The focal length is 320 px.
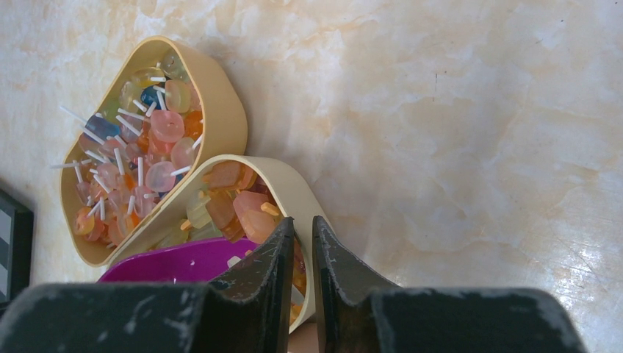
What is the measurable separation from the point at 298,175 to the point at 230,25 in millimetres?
124

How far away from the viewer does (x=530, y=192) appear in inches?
5.45

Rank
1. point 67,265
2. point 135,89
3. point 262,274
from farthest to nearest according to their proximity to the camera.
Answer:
point 67,265 > point 135,89 > point 262,274

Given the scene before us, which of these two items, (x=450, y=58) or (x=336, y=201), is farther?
(x=336, y=201)

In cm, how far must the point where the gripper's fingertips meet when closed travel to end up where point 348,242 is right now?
4.6

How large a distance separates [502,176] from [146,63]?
0.227 meters

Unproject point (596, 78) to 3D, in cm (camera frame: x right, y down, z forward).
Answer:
(11.5, -4.0, 12.6)

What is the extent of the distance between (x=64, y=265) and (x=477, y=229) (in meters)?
0.436

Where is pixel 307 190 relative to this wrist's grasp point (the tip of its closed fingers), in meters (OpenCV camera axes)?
(0.001, -0.014, 0.033)

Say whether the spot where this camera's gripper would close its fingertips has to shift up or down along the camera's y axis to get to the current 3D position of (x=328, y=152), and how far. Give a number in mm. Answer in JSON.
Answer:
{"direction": "up", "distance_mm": 36}

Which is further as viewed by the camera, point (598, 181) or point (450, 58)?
point (450, 58)

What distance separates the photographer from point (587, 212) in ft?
0.423

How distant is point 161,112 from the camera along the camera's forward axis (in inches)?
8.09

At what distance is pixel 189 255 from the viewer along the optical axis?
198 millimetres

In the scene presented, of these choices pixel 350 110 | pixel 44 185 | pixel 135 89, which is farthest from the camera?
pixel 44 185

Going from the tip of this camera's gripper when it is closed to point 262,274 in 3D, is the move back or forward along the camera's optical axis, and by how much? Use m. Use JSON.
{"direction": "back", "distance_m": 0.068}

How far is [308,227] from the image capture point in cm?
16.5

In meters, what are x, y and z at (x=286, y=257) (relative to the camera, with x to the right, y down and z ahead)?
(-0.008, 0.025, 0.103)

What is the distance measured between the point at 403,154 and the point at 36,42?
473 millimetres

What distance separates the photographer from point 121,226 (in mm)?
229

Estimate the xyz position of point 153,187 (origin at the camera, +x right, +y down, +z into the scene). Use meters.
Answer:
(-0.106, 0.006, 0.213)

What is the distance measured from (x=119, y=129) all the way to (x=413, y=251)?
0.219 m

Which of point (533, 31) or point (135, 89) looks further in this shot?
point (135, 89)

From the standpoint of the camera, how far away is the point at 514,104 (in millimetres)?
141

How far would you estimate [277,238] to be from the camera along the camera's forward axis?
0.112 meters

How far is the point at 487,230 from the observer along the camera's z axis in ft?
0.483

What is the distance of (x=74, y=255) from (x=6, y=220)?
13.4cm
